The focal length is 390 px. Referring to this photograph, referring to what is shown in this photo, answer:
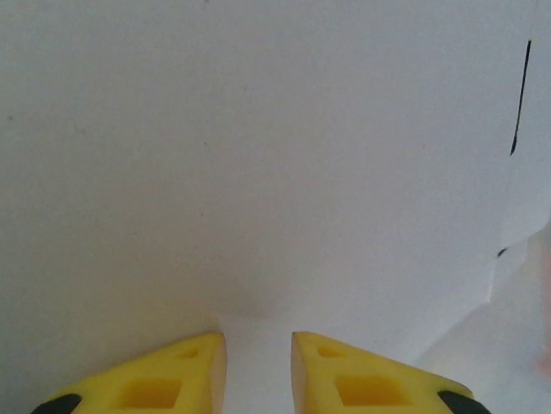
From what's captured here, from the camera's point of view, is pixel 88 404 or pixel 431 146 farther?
pixel 431 146

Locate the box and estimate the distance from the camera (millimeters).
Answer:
(239, 143), 81 millimeters

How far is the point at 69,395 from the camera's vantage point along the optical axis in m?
0.062

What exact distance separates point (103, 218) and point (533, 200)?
185mm

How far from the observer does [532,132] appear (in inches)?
6.26

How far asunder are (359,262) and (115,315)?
0.233 ft

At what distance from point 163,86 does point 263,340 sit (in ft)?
0.230

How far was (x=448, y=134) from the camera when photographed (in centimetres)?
12.4

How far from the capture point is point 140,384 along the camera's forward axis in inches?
2.74

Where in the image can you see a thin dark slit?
[520,103]

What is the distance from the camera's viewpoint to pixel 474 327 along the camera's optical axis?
190 mm

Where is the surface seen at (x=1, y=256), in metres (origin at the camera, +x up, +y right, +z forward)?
(-0.008, -0.045, 0.061)

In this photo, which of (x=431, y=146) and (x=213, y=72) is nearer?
(x=213, y=72)

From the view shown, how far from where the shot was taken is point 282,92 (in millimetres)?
83

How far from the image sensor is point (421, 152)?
0.390ft

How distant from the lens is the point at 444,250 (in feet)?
0.482

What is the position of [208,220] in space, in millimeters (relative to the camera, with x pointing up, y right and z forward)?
(-3, -14, 82)

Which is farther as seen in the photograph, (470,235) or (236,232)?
(470,235)

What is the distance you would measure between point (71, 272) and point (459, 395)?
0.227 feet
